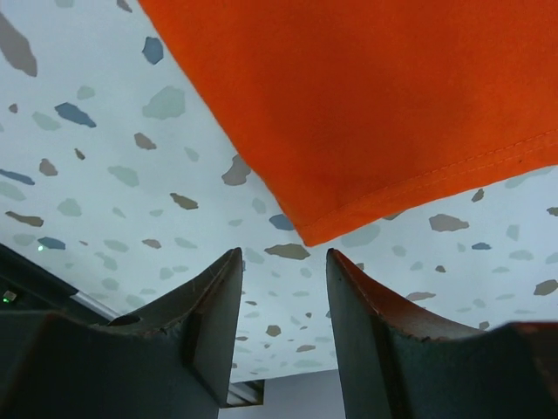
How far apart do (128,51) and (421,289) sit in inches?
8.42

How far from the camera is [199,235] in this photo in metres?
0.199

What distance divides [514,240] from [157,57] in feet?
0.661

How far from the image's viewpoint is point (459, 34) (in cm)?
11.3

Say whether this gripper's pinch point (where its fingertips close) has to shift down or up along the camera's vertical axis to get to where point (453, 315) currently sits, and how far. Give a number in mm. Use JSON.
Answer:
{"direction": "down", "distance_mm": 57}

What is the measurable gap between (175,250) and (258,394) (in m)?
0.285

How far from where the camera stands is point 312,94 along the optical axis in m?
0.133

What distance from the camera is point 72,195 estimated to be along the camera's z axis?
0.589 ft

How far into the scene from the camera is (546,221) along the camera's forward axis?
0.589 ft

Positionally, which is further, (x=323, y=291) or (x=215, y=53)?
(x=323, y=291)

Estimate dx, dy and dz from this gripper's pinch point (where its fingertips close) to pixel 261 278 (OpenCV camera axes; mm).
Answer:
(-15, 24, 78)

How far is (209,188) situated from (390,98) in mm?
94

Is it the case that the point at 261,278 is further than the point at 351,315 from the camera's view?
Yes

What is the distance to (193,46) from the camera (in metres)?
0.122

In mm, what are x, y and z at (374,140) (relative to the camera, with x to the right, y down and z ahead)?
(37, -31, 144)

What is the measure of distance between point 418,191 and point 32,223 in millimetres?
212

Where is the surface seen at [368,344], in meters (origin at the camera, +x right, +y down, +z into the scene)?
(0.018, 0.028, 0.074)

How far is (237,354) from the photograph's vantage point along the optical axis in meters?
0.323

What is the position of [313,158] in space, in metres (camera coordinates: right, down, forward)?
(0.012, -0.025, 0.153)

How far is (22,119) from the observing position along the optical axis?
0.147 metres

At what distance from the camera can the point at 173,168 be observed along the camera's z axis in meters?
0.164

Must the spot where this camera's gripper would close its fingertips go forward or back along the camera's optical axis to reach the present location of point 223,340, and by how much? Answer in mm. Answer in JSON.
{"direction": "back", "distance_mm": 43}

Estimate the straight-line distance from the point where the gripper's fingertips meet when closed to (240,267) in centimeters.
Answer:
2.0

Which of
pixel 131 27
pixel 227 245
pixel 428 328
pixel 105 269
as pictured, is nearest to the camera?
pixel 428 328

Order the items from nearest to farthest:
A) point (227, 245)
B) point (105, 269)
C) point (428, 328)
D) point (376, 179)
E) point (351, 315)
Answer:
1. point (428, 328)
2. point (351, 315)
3. point (376, 179)
4. point (227, 245)
5. point (105, 269)

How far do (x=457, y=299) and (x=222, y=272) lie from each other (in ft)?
0.633

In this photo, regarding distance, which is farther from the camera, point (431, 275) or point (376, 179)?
point (431, 275)
